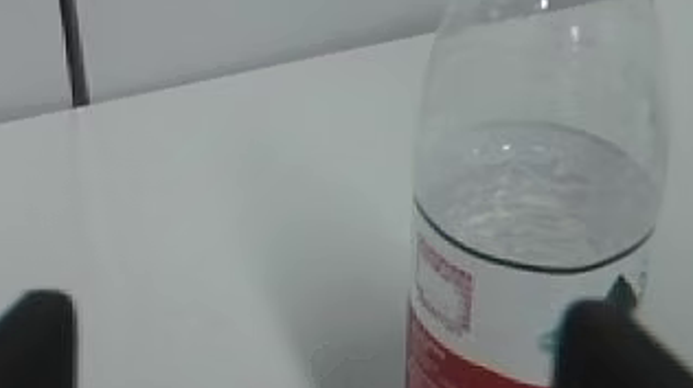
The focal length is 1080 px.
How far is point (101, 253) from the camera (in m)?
0.445
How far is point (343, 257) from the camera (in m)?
0.434
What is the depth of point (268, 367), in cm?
38.2
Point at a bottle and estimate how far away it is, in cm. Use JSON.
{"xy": [540, 130], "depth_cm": 25.1}
